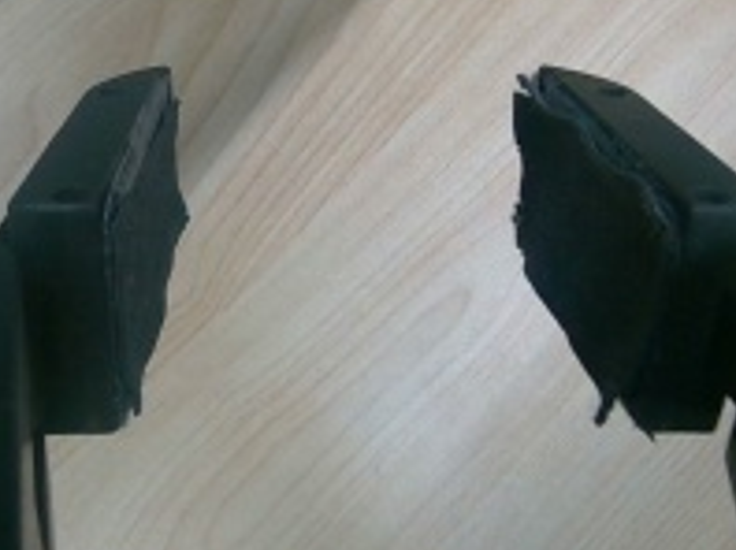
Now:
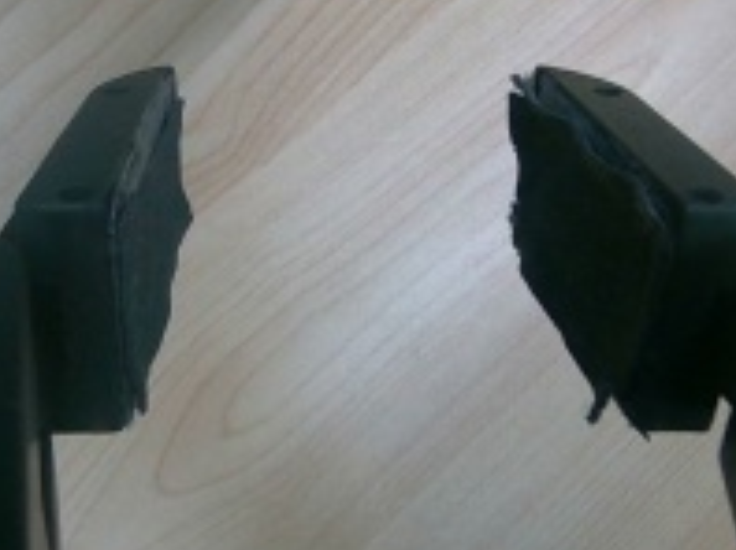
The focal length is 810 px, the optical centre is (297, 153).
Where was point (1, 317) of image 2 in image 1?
on the gripper
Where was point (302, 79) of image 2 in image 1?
[254, 230]
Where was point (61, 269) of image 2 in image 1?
on the gripper
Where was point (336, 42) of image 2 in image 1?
[281, 194]
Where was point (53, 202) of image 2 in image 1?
on the gripper
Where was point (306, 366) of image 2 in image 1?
[276, 489]
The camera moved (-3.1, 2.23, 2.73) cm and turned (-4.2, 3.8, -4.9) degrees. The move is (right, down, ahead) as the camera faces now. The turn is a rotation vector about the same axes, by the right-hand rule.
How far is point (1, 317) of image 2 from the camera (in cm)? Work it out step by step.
Match in image 1: it moves with the camera, so can't triangulate
Depth by eye ≈ 6.9 cm
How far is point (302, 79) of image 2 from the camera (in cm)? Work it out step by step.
Match in image 1: (254, 230)
Lens distortion: small
Corrected for the turn = (254, 230) rotated by (4.2, -3.8, 4.9) degrees = (196, 164)
Shift in x = 196 - 302 = -106 px
Pixels from centre = 196 - 297 = -101 px
Depth = (focal length × move right - pixels from centre × move ahead) / shift = (810 × (-3.1) - (-101) × 2.73) / (-106) = (-2511 - (-275.73)) / (-106) = -2235.27 / (-106) = 21.1 cm
